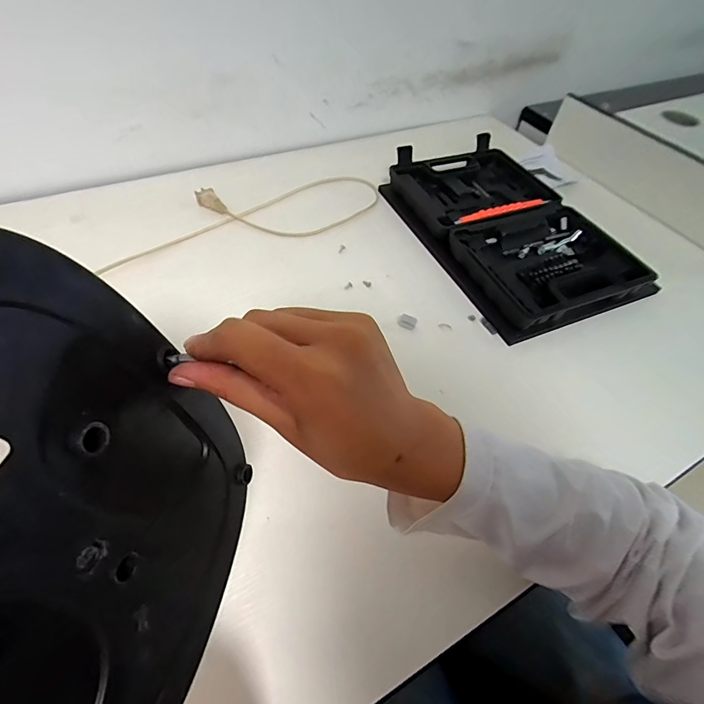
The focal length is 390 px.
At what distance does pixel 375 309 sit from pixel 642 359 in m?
0.592

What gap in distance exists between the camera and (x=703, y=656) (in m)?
0.202

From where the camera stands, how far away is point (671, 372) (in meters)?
0.729

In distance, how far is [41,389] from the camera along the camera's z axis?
0.132 meters

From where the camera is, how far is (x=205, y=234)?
0.532m

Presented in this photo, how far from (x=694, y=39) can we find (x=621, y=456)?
760 millimetres

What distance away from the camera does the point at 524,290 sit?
1.512 feet

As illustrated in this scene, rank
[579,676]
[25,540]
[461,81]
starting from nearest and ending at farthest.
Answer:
1. [25,540]
2. [579,676]
3. [461,81]

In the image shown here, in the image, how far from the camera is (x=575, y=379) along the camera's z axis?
2.754ft

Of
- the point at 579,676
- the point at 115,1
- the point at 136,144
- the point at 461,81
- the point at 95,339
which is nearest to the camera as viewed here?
the point at 95,339

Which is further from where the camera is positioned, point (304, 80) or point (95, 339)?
point (304, 80)

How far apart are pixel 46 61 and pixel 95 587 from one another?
82.5cm

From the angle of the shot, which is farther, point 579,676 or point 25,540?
point 579,676

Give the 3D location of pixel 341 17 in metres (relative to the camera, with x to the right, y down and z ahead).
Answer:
(-0.015, -0.492, 0.576)

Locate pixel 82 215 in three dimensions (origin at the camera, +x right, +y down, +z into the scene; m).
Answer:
(-0.374, -0.190, 0.543)

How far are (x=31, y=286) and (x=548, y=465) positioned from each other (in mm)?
271

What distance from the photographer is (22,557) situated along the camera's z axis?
4.90 inches

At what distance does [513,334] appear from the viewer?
44.2 centimetres

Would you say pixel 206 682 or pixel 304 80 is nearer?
pixel 206 682

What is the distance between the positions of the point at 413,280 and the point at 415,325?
8.1cm

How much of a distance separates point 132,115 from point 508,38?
70.5 centimetres

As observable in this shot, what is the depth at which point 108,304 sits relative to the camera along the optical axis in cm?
15.8

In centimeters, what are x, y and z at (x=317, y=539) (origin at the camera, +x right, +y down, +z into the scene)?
(-2.8, 15.5, 32.3)
